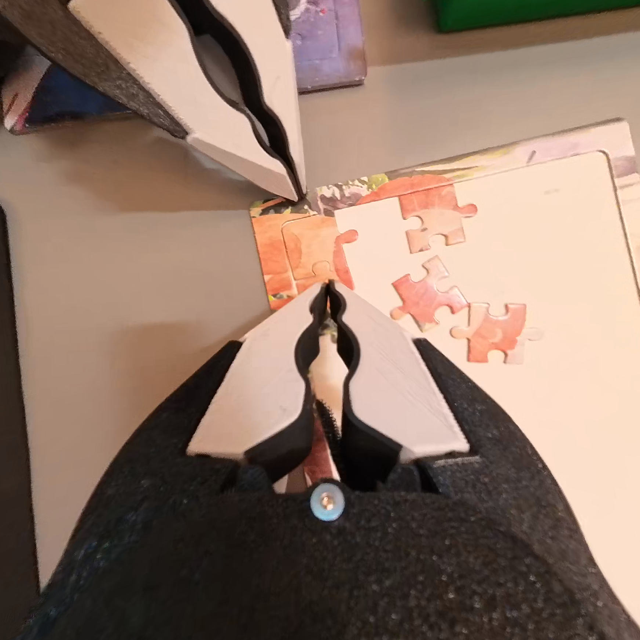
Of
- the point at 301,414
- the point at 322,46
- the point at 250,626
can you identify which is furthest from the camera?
the point at 322,46

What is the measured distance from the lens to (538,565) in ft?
0.143

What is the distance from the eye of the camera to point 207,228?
0.577ft

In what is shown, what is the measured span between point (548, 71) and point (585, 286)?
0.406ft

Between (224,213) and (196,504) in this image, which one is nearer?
(196,504)

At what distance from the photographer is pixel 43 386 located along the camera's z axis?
0.184 m

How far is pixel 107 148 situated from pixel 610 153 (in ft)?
0.953

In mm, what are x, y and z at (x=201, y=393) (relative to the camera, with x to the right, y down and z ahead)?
(-31, 19, 79)

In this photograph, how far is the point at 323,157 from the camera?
17.0 cm

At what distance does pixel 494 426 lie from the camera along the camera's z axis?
68 mm

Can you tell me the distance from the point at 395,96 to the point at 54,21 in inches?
5.97

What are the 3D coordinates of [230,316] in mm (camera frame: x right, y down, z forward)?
(-52, -2, 175)

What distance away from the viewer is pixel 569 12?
0.155m

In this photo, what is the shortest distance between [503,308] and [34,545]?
30.5 cm

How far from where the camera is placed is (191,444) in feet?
0.220

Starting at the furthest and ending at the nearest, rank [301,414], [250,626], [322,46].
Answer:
[322,46] > [301,414] > [250,626]

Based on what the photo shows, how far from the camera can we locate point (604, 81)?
15.7 centimetres

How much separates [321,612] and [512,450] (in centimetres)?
4.8

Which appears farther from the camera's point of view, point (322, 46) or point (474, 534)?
point (322, 46)

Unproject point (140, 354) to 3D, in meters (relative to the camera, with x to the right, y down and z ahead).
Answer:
(-0.106, 0.020, 0.179)

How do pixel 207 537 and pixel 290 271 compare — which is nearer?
pixel 207 537

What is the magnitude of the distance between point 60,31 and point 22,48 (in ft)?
0.507

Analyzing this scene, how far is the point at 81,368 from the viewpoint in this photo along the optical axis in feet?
0.597
